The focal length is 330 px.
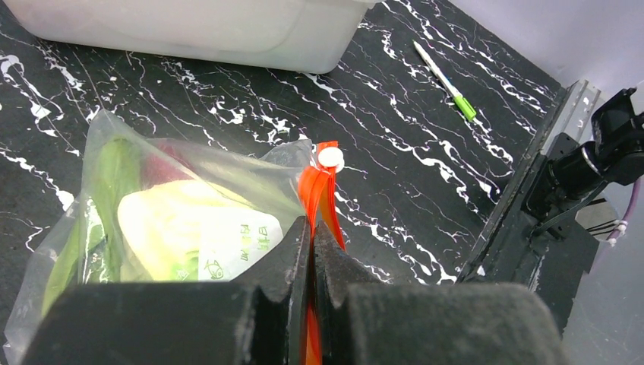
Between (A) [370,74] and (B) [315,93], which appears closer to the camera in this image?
(B) [315,93]

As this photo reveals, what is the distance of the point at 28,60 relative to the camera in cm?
35.7

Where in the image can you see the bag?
[175,228]

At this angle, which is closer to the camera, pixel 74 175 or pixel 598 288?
pixel 74 175

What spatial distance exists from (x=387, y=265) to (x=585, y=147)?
0.318 metres

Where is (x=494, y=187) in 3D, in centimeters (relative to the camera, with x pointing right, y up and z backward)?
(24.7, -0.2, -45.2)

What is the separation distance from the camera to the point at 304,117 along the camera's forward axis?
421 millimetres

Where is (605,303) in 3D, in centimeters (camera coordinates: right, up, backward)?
(36.7, -14.9, -41.1)

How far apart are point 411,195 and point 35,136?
16.23 inches

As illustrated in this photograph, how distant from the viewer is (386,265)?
35.8cm

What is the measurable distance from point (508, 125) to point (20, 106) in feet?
2.093

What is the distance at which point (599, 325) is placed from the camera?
0.393 m

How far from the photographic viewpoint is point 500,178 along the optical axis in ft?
1.522

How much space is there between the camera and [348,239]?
1.179ft

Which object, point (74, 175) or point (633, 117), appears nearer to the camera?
point (74, 175)

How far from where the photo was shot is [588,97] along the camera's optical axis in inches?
24.41

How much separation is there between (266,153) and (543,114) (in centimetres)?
49.2

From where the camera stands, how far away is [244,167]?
35.8cm
